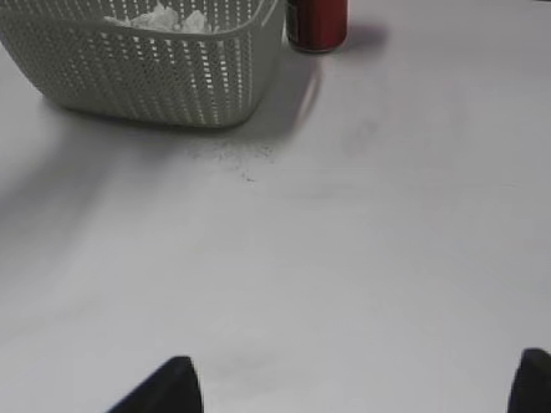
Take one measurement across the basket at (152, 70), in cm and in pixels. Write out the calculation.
True size ≈ 18.1 cm
Edges: (16, 64), (273, 64)
Apparent size = 273 − 16 = 257 px
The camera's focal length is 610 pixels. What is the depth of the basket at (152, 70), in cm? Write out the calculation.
Depth = focal length × true size ÷ apparent size = 610 × 18.1 ÷ 257 = 43.0 cm
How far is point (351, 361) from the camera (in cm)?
34.8
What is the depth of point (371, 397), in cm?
33.5
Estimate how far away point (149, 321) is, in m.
0.365
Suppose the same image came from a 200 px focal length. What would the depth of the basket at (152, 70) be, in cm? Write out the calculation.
Depth = focal length × true size ÷ apparent size = 200 × 18.1 ÷ 257 = 14.1 cm
